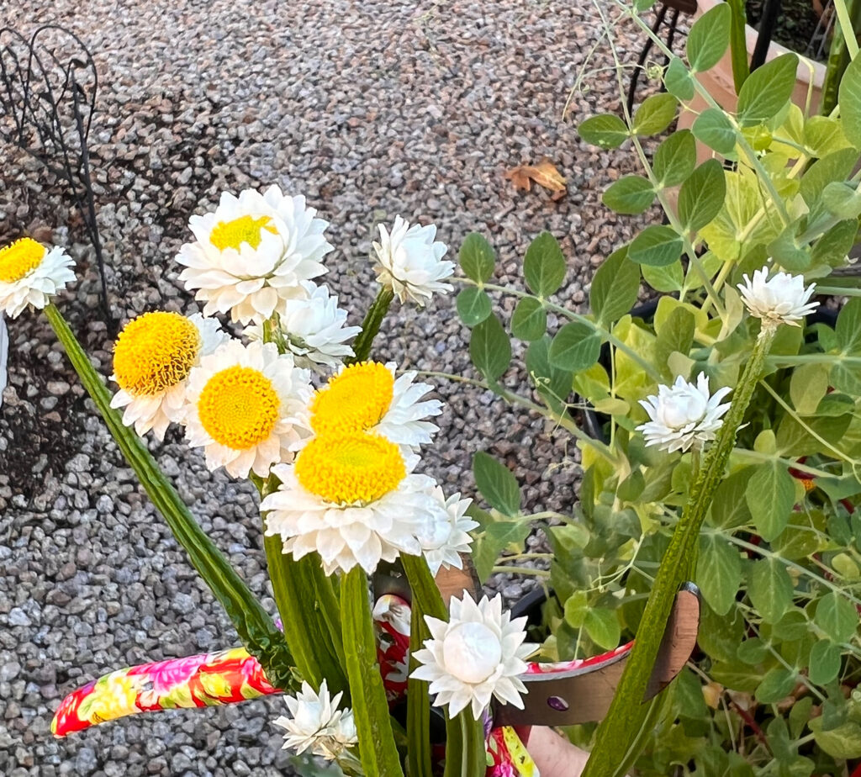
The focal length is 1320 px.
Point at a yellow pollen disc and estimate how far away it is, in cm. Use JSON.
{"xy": [351, 467], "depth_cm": 21.8}
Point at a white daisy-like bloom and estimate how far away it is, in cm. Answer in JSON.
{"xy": [351, 502], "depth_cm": 21.9}
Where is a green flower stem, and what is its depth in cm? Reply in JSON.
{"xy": [187, 526], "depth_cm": 26.8}
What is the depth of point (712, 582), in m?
0.37
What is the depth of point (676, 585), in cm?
25.4
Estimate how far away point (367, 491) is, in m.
0.22
